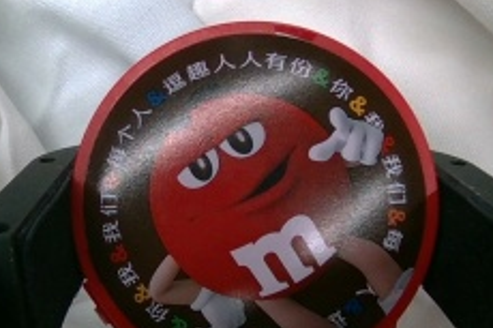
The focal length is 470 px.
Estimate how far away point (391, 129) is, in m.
0.073
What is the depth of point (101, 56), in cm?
16.3
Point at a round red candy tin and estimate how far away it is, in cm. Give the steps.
Pixel: (256, 185)
Edge pixels: (73, 203), (436, 203)
Size in the image = 436 - 73 = 363 px
True size ≈ 5.8 cm
Distance from the camera = focal length × true size / size in the image = 470 × 5.8 / 363 = 7.5 cm
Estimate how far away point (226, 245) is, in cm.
7.4
